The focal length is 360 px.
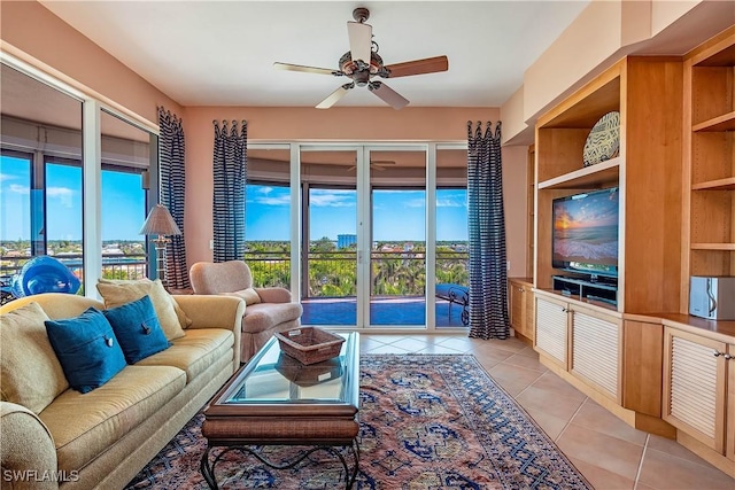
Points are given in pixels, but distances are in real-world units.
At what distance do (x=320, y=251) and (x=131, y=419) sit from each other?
3.34 metres

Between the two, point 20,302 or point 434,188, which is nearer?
point 20,302

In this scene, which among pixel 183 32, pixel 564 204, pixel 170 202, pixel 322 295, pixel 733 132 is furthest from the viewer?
pixel 322 295

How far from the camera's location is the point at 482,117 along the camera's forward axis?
15.2 feet

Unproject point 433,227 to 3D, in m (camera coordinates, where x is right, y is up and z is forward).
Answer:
(0.88, 0.23, 4.80)

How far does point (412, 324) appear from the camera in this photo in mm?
4918

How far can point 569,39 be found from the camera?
2.82 m

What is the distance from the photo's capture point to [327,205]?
4883mm

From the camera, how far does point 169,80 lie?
384 centimetres

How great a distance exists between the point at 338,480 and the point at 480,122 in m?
4.23

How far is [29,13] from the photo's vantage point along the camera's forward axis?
244 cm

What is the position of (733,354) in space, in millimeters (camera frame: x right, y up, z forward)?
(1855, -553, 1832)

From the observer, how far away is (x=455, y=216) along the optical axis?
16.0ft

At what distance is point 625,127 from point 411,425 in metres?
2.44

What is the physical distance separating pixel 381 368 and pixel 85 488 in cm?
232

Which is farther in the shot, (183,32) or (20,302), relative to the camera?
(183,32)

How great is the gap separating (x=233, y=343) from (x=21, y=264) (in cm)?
158

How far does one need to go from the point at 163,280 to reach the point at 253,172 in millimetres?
1743

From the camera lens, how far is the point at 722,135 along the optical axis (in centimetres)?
233

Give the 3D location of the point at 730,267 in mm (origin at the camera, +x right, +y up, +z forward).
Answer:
(2366, -150, 2352)

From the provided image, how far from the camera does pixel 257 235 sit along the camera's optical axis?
4.86 metres

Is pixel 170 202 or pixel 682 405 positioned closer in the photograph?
pixel 682 405

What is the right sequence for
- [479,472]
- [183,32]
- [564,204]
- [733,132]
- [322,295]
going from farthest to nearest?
[322,295], [564,204], [183,32], [733,132], [479,472]
